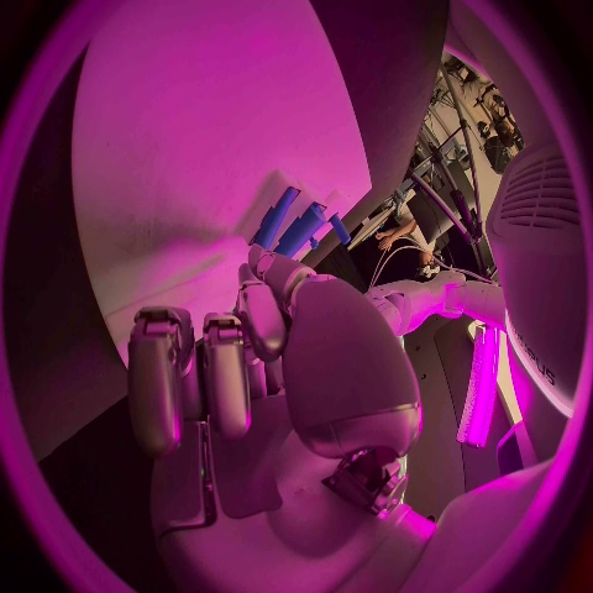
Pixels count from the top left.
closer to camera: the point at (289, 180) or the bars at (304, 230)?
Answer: the point at (289, 180)
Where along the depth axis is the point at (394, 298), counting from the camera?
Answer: ~0.355 m
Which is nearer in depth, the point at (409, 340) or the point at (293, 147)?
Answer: the point at (293, 147)
